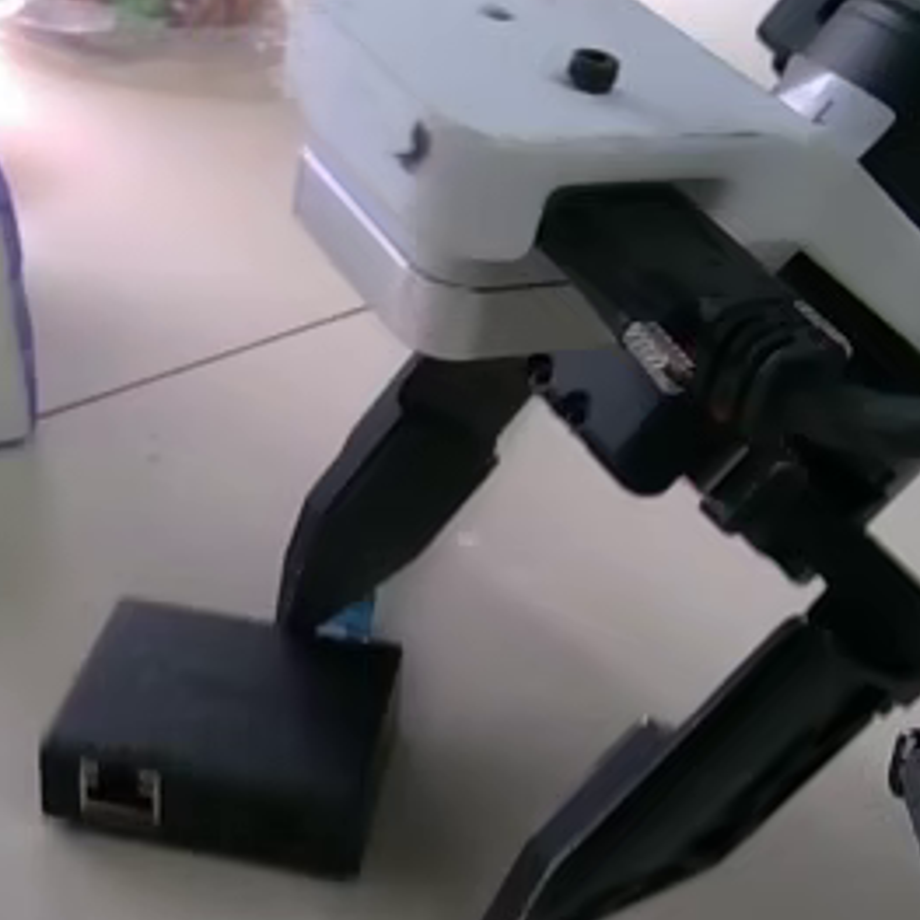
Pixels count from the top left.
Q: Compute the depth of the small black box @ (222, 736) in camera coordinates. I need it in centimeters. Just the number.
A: 22.6
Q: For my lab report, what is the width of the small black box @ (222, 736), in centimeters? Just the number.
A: 5.4
